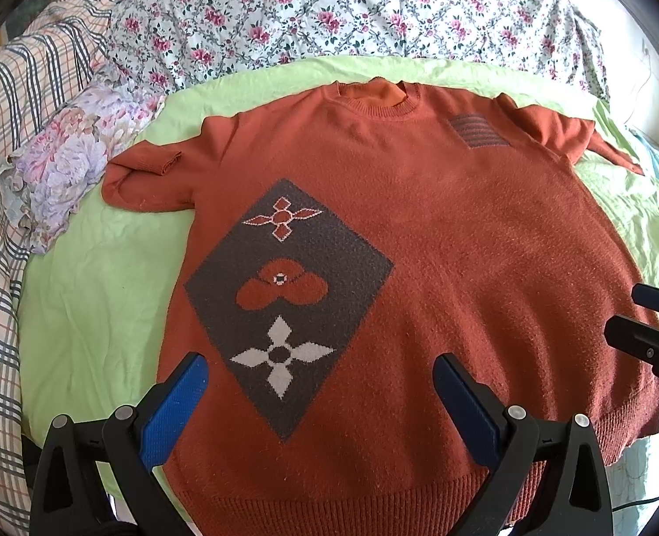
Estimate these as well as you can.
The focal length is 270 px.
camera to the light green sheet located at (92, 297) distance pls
Looks like 22.6 cm.
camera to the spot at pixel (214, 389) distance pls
Looks like 16.4 cm.
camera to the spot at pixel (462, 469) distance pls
Looks like 11.8 cm.
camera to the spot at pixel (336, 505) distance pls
Looks like 11.7 cm.
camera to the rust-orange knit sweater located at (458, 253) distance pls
Looks like 21.2 cm.
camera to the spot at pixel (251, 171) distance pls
Looks like 30.0 cm.
